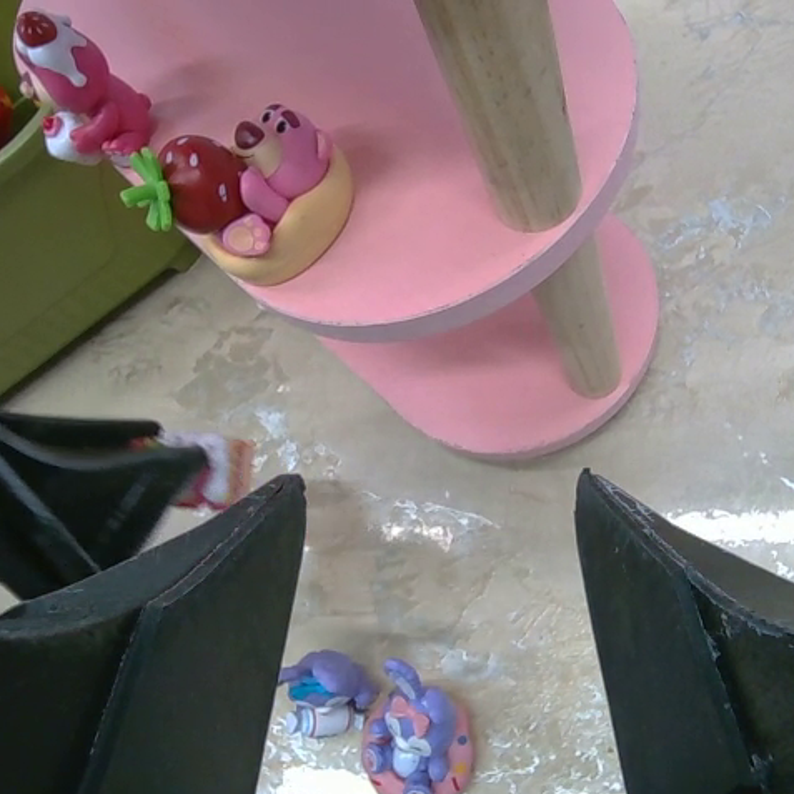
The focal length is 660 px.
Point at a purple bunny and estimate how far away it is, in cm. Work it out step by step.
Pixel: (413, 736)
Opposite edges: (374, 722), (452, 741)
Apparent size = √((452 − 374)² + (741 − 722)²) = 80 px
Physical size ≈ 4.2 cm
Depth = focal length × physical size / apparent size = 660 × 4.2 / 80 = 34.6 cm
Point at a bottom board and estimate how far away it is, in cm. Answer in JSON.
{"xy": [483, 387], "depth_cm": 38.6}
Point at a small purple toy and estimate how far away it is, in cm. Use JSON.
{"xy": [332, 689], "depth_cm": 32.3}
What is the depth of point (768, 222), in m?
0.393
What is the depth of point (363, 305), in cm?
22.6
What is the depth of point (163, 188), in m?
0.198
